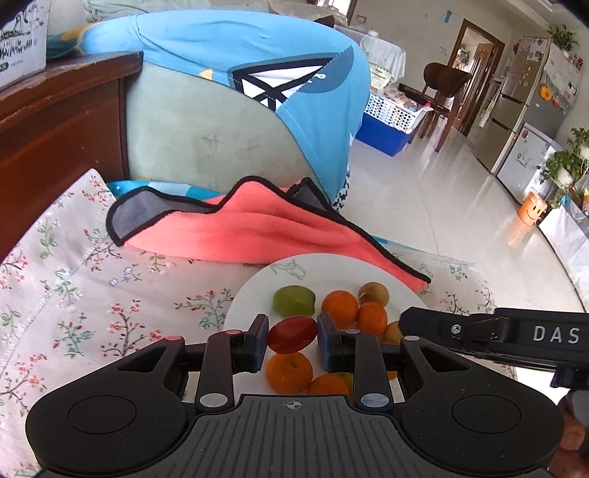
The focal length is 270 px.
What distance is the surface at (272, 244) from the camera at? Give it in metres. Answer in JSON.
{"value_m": 0.273}
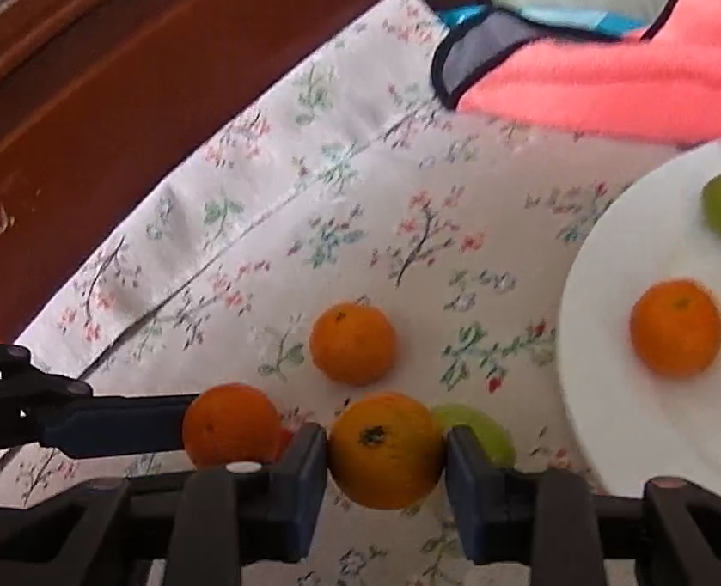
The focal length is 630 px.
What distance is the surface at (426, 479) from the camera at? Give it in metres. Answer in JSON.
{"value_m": 0.136}
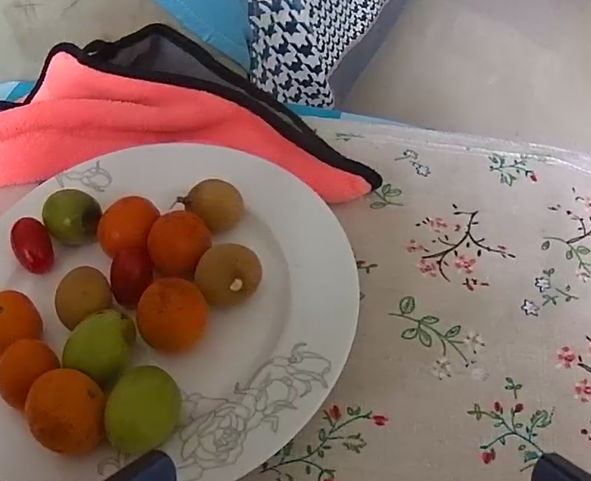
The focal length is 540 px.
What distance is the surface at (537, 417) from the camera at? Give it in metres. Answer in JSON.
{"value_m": 0.214}
